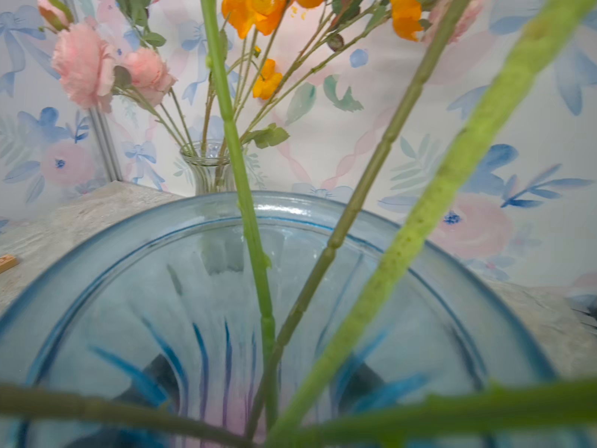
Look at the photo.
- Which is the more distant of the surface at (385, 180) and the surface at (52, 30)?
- The surface at (385, 180) sits farther back.
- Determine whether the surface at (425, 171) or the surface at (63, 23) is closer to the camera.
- Looks like the surface at (63, 23).
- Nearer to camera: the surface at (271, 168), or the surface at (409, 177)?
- The surface at (409, 177), it seems.
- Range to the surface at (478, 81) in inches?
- The depth is 17.3 inches.
